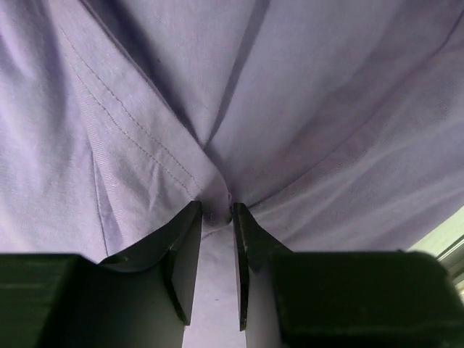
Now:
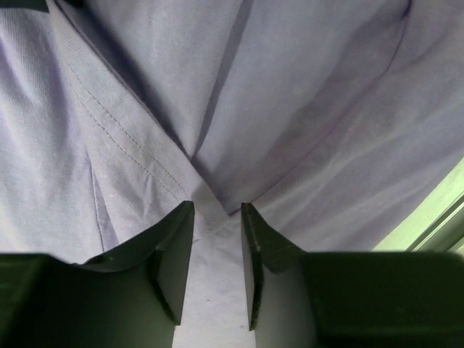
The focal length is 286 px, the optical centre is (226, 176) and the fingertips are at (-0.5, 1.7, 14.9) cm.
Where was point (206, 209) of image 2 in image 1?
[218, 203]
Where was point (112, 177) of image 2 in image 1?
[114, 165]
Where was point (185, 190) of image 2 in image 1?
[196, 180]
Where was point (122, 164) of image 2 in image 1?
[125, 150]
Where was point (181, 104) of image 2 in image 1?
[196, 83]
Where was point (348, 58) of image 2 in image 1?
[395, 31]
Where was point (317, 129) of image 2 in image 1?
[351, 116]
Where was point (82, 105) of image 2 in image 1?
[79, 80]
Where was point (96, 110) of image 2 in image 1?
[95, 86]
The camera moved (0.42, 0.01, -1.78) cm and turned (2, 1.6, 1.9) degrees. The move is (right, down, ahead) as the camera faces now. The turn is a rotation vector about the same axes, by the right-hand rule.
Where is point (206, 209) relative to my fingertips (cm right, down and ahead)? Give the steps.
Same point in image 1: (218, 203)
Lens distortion: small
With the camera's turn undone = (218, 203) rotated by (-2, -1.6, -1.9) degrees = (211, 214)
Disparity in x = 211 - 206 = 5 px, too small to triangulate
Depth by eye ≈ 16.0 cm
Right of the camera = (x - centre x) × depth / focal length = (206 - 226) × 16.0 / 286 = -1.1 cm
Down from the camera = (y - centre y) × depth / focal length = (209 - 176) × 16.0 / 286 = 1.8 cm
Offset = (right, down, depth) - fingertips = (-1.1, 1.8, 16.0) - (-0.5, 1.7, 14.9) = (-0.6, 0.1, 1.1) cm
Is that point where the fingertips would close? maybe
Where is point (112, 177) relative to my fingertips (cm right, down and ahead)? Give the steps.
Same point in image 1: (114, 165)
Lens distortion: small
With the camera's turn undone = (114, 165) rotated by (-2, -1.6, -1.9) degrees = (105, 179)
Disparity in x = 105 - 112 = -7 px, too small to triangulate
Depth by eye ≈ 14.4 cm
Right of the camera = (x - centre x) × depth / focal length = (112 - 226) × 14.4 / 286 = -5.7 cm
Down from the camera = (y - centre y) × depth / focal length = (177 - 176) × 14.4 / 286 = 0.1 cm
Offset = (right, down, depth) - fingertips = (-5.7, 0.1, 14.4) - (-0.5, 1.7, 14.9) = (-5.2, -1.6, -0.5) cm
Is that point where the fingertips would close? no
